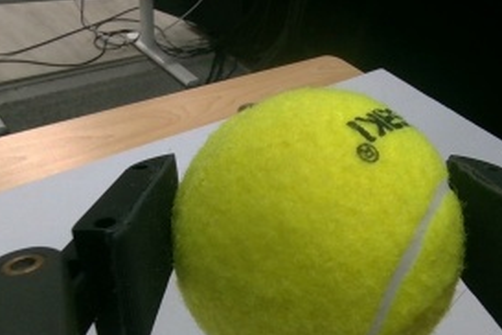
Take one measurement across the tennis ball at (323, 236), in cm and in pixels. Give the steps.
Actual size ≈ 6.5 cm
Opposite edges: (175, 236), (462, 236)
Size in pixels = 462 − 175 = 287 px
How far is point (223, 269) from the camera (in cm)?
8.4
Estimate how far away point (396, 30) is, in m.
1.27
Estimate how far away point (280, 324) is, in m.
0.08
